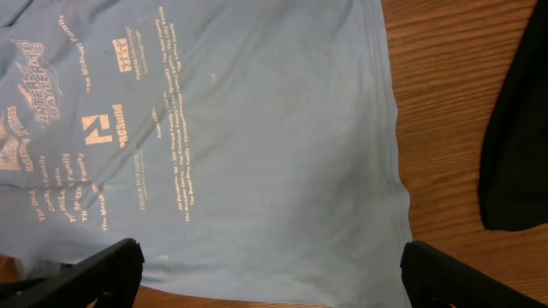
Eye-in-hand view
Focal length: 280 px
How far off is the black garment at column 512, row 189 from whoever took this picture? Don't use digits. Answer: twenty-seven centimetres
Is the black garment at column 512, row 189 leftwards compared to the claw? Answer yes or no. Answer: no
